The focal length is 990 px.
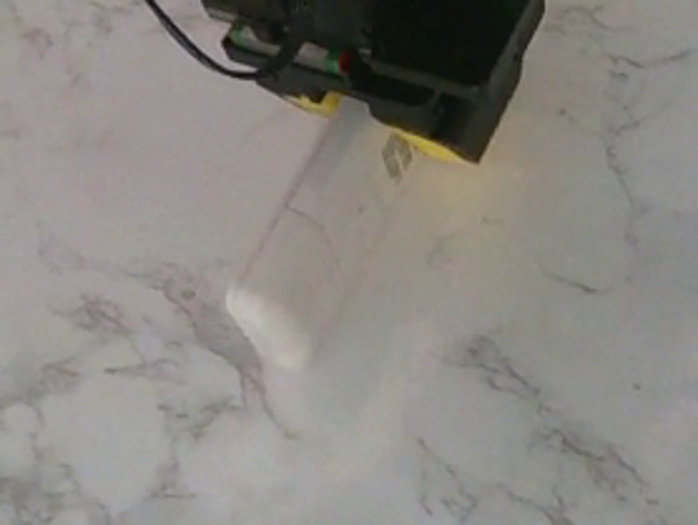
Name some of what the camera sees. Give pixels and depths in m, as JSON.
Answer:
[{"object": "remote control", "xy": [327, 249], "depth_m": 0.323}]

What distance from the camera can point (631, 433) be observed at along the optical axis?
30.7 centimetres

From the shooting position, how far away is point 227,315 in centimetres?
36.3

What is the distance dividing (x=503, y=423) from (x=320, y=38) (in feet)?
0.432

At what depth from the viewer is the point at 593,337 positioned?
0.324 metres

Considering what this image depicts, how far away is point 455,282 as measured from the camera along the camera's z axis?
0.345m

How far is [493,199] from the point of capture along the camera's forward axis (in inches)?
14.03

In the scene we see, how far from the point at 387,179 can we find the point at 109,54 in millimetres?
175

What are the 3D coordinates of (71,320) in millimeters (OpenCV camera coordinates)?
(-108, 23, 381)

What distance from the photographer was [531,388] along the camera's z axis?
0.321 m

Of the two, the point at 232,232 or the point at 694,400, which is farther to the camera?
the point at 232,232

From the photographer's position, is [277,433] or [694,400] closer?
[694,400]

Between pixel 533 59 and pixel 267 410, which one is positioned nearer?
pixel 267 410

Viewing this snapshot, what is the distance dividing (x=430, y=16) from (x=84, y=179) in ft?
0.656

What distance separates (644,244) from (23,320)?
232 millimetres

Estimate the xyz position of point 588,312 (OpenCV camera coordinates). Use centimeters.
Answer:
(7.5, 1.5, 32.8)

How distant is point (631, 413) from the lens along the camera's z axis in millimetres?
310

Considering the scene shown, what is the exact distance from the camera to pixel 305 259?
0.317 meters
